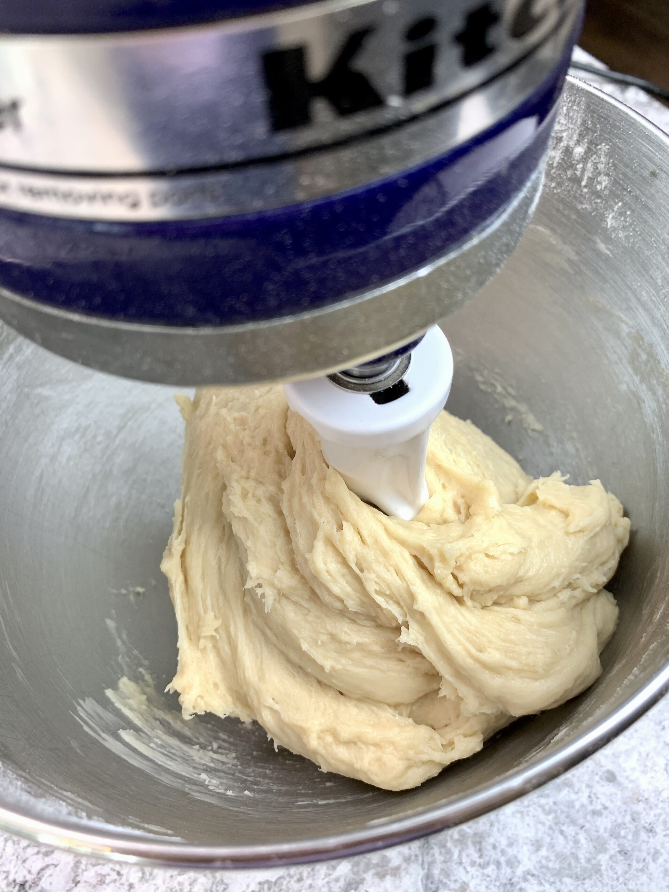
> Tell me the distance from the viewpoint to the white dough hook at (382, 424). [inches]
12in
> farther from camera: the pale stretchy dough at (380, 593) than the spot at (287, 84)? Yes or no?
Yes
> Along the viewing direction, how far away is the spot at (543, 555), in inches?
15in
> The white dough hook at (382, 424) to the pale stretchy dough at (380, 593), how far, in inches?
4in
